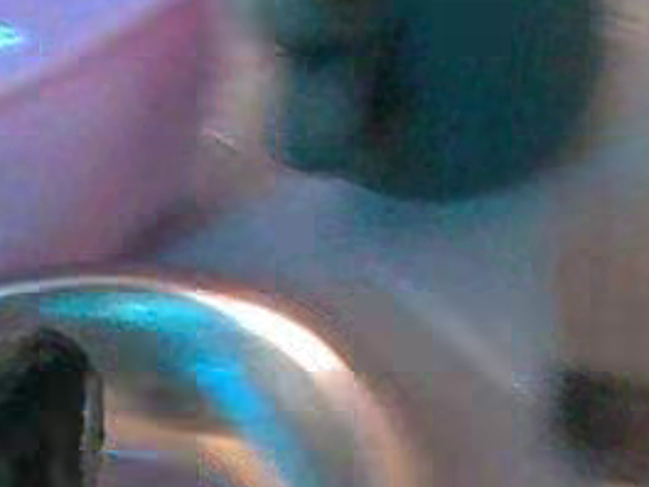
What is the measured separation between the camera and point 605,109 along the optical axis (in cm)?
24.0

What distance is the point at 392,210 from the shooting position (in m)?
0.222

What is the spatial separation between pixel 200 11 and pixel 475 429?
0.328 feet

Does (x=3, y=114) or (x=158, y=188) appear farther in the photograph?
(x=158, y=188)

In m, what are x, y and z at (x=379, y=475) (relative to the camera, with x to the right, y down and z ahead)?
(0.008, 0.034, 0.146)

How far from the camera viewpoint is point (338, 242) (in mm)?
217

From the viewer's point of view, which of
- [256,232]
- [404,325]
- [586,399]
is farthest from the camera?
[256,232]

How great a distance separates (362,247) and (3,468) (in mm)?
141

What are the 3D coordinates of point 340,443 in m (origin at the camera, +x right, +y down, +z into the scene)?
(0.003, 0.031, 0.152)

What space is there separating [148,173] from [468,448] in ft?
0.299

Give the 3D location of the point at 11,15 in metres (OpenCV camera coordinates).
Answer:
(-0.083, -0.060, 0.273)

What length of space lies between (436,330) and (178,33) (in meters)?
0.076

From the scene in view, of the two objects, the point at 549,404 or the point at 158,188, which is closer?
the point at 549,404

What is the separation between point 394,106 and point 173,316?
0.059 m

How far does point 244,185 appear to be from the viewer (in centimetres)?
24.5

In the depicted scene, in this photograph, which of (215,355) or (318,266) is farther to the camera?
(318,266)

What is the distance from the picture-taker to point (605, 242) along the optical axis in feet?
0.642

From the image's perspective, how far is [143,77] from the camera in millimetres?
193

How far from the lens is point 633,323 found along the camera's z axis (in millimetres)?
173

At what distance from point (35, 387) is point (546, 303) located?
0.381ft

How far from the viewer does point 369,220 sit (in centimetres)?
22.1

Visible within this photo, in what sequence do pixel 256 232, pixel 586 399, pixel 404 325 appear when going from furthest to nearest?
pixel 256 232 > pixel 404 325 > pixel 586 399

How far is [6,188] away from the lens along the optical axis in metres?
0.182
